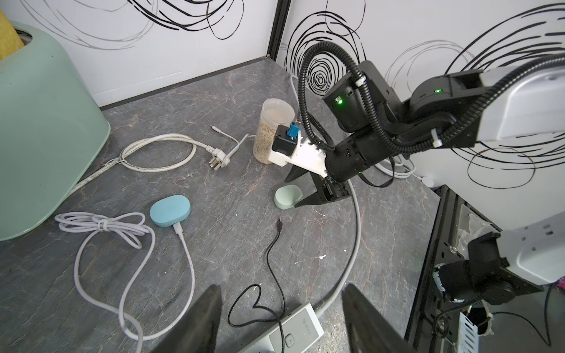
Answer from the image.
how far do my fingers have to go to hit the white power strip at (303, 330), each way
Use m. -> right by 0.032, down by 0.223, forward by 0.099
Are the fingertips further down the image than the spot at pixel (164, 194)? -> yes
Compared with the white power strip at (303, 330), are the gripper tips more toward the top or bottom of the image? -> top
